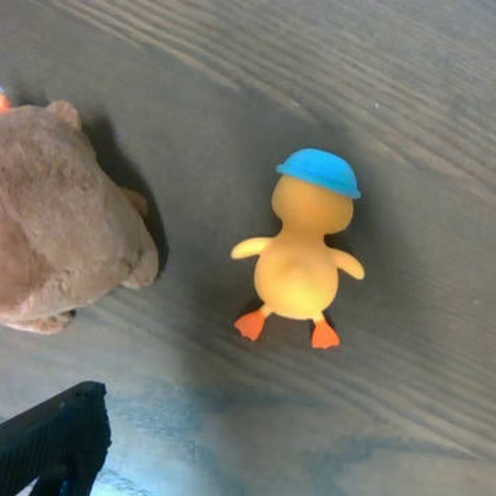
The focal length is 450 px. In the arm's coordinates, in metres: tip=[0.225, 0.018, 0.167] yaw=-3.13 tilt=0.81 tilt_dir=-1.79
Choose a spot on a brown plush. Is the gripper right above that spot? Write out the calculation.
Brown plush: at (51, 243)
Spot straight below the gripper: (239, 403)
Offset right in the image: about -0.092 m
Offset up in the image: about 0.065 m
Image right, in the arm's axes = (cos(yaw), sin(yaw)) = (cos(-3.13), sin(-3.13)) = (-1.000, -0.012)
Image up, in the arm's axes = (-sin(yaw), cos(yaw)) = (0.012, -1.000)
Move = offset right * image right + offset up * image up = -0.092 * (-1.000, -0.012) + 0.065 * (0.012, -1.000) = (0.093, -0.064) m
New position = tip + move = (0.225, 0.018) + (0.093, -0.064) = (0.318, -0.046) m
Distance to move = sqrt(0.093^2 + (-0.064)^2) = 0.113 m
Lined up (within 0.02 m)? 0.113 >= 0.02, so no
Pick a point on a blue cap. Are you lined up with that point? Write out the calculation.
Blue cap: at (314, 166)
Spot straight below the gripper: (239, 403)
Offset right in the image: about 0.031 m
Offset up in the image: about 0.133 m
Image right, in the arm's axes = (cos(yaw), sin(yaw)) = (cos(-3.13), sin(-3.13)) = (-1.000, -0.012)
Image up, in the arm's axes = (-sin(yaw), cos(yaw)) = (0.012, -1.000)
Move = offset right * image right + offset up * image up = 0.031 * (-1.000, -0.012) + 0.133 * (0.012, -1.000) = (-0.029, -0.133) m
New position = tip + move = (0.225, 0.018) + (-0.029, -0.133) = (0.196, -0.115) m
Distance to move = sqrt((-0.029)^2 + (-0.133)^2) = 0.136 m
Lined up (within 0.02 m)? 0.136 >= 0.02, so no
